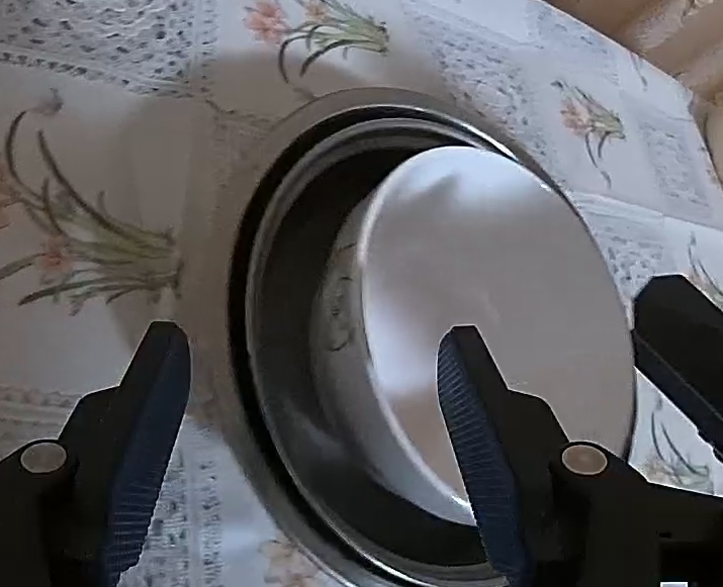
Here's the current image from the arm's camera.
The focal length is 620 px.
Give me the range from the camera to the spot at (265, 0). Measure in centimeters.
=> The spot at (265, 0) sits about 25.0 centimeters away.
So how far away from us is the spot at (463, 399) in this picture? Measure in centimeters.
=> 10.8 centimeters, roughly.
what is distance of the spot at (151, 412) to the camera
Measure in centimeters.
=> 9.3 centimeters, roughly.
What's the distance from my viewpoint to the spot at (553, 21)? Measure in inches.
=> Somewhere near 14.8 inches.
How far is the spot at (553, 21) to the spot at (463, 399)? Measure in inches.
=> They're about 13.8 inches apart.
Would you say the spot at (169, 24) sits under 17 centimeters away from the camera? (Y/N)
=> N
